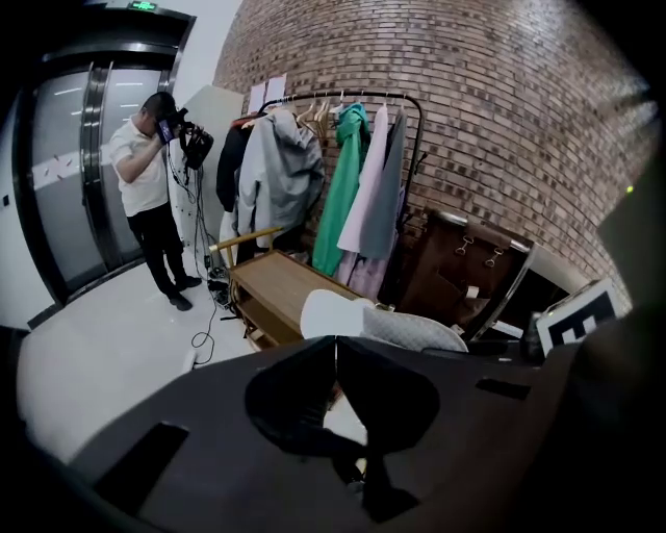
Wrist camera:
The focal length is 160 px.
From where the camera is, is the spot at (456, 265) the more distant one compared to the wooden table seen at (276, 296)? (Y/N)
N
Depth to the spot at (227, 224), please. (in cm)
around 103.6 cm
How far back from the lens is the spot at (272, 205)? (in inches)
around 32.4 in
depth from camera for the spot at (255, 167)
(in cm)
around 63.4 cm
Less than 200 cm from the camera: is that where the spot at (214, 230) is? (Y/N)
Y
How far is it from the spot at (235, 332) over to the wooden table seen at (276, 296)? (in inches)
around 32.3 in
